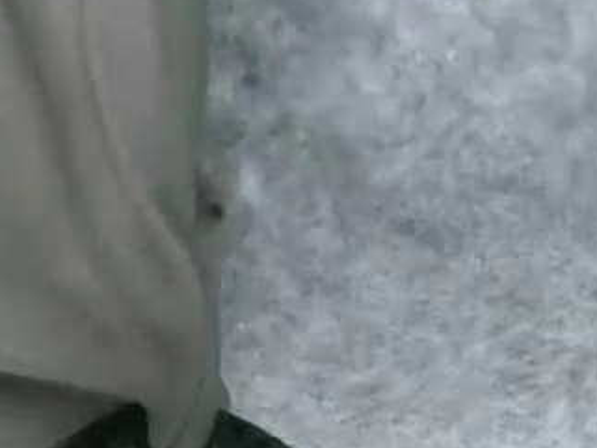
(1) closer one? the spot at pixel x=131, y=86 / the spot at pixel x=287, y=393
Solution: The spot at pixel x=131, y=86.
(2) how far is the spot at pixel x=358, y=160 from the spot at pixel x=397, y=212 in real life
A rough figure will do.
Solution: 11 mm.
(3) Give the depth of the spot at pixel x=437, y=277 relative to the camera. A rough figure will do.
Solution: 144 mm.
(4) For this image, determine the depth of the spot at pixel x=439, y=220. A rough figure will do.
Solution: 140 mm.
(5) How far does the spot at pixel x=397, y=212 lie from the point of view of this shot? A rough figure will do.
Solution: 139 mm.
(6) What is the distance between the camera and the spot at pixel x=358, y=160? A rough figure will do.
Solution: 136 mm.
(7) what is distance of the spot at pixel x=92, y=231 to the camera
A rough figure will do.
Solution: 128 mm.
